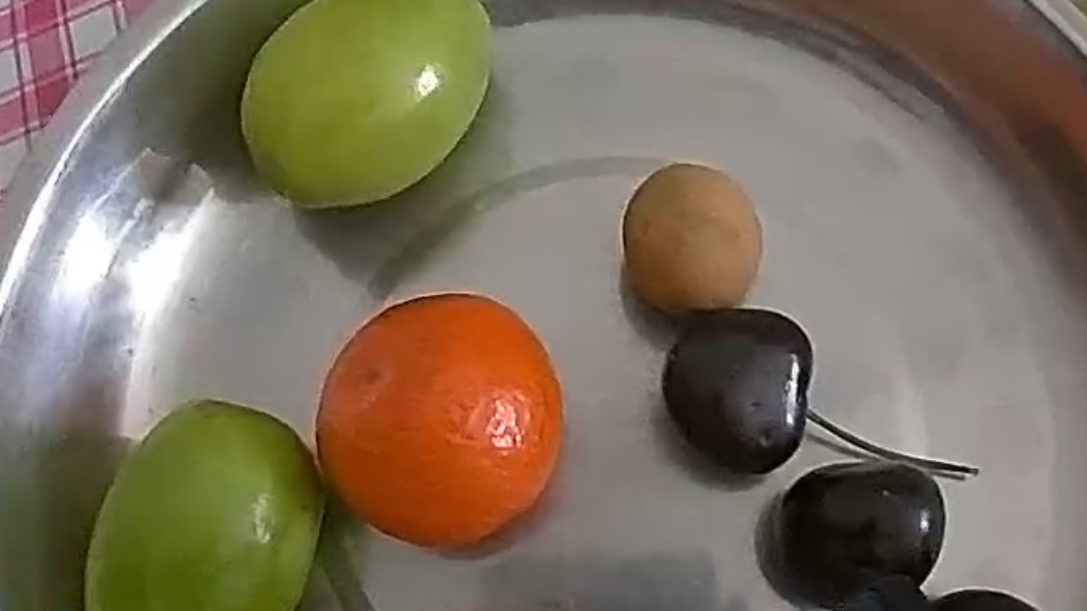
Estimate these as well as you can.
Question: If we keep only the pixel columns to the right of the dark fruit located at [844, 522]'s center, is the tangerine located at [439, 405]'s center kept?
Answer: no

Question: Measured horizontally, which is nearer the left border of the photo: the tangerine located at [439, 405] or the dark fruit located at [844, 522]?
Answer: the tangerine

